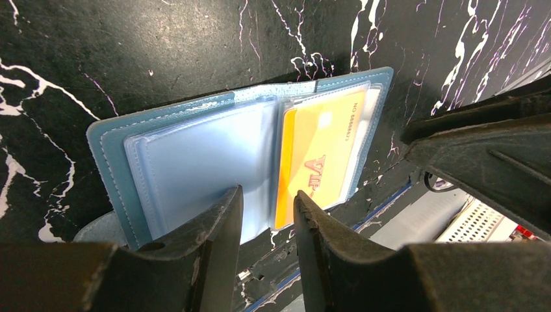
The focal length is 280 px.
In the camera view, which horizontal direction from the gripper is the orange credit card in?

right

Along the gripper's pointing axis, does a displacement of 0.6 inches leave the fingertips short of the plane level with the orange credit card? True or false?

true

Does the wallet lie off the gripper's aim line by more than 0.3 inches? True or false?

true

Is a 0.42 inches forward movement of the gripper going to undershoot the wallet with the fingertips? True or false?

true

